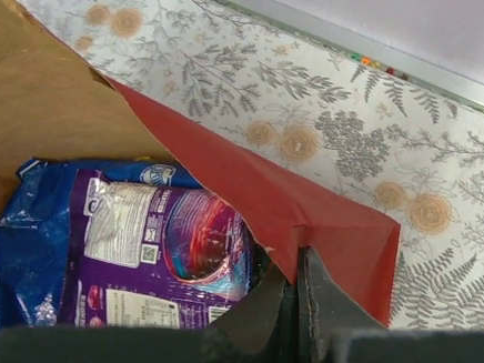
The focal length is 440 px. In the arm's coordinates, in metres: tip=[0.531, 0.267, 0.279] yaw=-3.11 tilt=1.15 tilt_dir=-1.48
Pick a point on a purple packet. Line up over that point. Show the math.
Purple packet: at (159, 253)
Where the gripper would land: (298, 254)
Offset right in the picture ≈ -0.109 m
Offset up in the picture ≈ 0.020 m
Picture right, in the arm's axes = (cos(yaw), sin(yaw)) = (cos(-3.11), sin(-3.11)) = (-1.000, -0.032)
Picture up, in the arm's axes = (-sin(yaw), cos(yaw)) = (0.032, -1.000)
Move = offset right × picture right + offset up × picture up = -0.109 × (-1.000, -0.032) + 0.020 × (0.032, -1.000) = (0.110, -0.017) m
New position = tip + move = (0.531, 0.267) + (0.110, -0.017) = (0.641, 0.250) m
Length of the move = √(0.110² + (-0.017)²) = 0.111 m
Already lined up (within 0.02 m)? 0.111 ≥ 0.02, so no
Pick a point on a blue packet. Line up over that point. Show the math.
Blue packet: at (31, 240)
Where the gripper would land: (298, 254)
Offset right in the picture ≈ -0.225 m
Offset up in the picture ≈ 0.036 m
Picture right, in the arm's axes = (cos(yaw), sin(yaw)) = (cos(-3.11), sin(-3.11)) = (-1.000, -0.032)
Picture up, in the arm's axes = (-sin(yaw), cos(yaw)) = (0.032, -1.000)
Move = offset right × picture right + offset up × picture up = -0.225 × (-1.000, -0.032) + 0.036 × (0.032, -1.000) = (0.226, -0.029) m
New position = tip + move = (0.531, 0.267) + (0.226, -0.029) = (0.757, 0.238) m
Length of the move = √(0.226² + (-0.029)²) = 0.228 m
Already lined up (within 0.02 m)? 0.228 ≥ 0.02, so no
